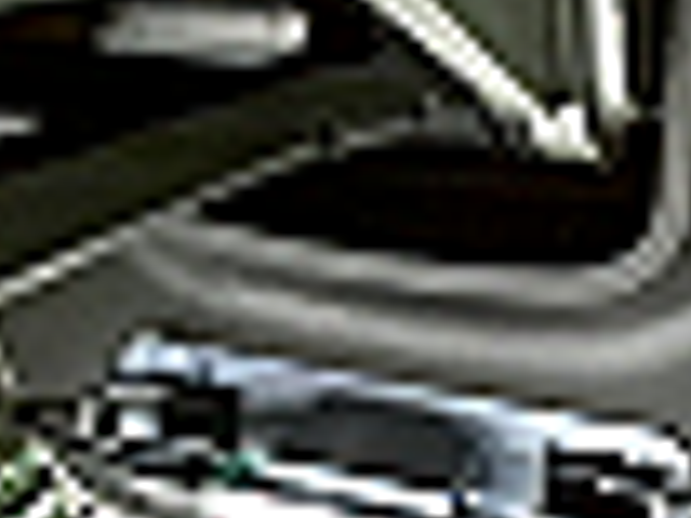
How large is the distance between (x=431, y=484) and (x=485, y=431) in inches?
1.38

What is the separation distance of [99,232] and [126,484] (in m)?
0.355

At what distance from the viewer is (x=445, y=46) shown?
272 millimetres

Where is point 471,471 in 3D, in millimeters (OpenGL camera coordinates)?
(50, -83, -473)

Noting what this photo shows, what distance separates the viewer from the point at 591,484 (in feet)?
1.461

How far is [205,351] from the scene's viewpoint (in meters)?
0.534

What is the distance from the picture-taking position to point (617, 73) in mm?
324

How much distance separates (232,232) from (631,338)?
0.158 meters

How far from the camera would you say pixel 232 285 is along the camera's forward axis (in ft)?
1.668

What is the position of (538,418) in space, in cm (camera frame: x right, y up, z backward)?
(7.3, -6.0, -44.9)

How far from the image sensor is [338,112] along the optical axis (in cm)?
26.7

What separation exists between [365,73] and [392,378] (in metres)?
0.227

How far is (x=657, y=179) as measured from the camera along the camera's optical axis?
0.369m

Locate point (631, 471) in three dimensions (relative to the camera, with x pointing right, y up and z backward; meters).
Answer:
(0.104, -0.078, -0.434)

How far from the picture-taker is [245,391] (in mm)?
530

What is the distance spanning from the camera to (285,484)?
0.519 m
